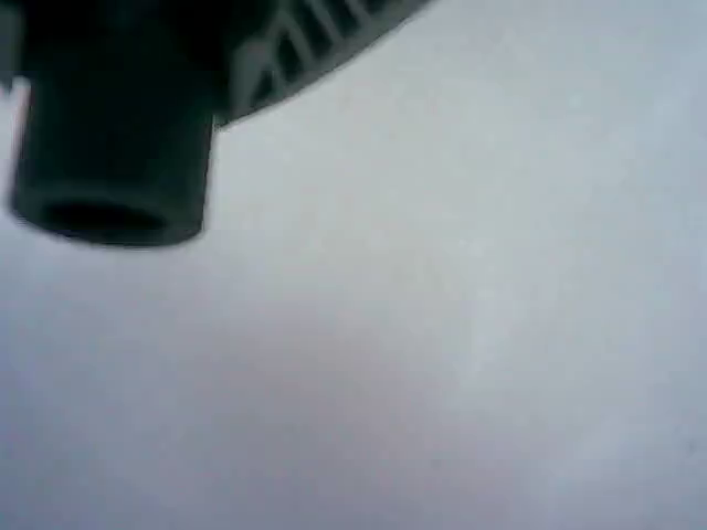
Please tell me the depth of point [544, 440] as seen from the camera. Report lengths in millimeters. 197 mm.
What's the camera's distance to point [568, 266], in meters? 0.171 m.
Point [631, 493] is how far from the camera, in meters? 0.205 m.
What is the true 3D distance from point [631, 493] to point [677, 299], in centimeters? 8.7 cm.
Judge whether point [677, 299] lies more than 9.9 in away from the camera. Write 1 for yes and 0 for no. 0
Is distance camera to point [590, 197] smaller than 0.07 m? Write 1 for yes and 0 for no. 0
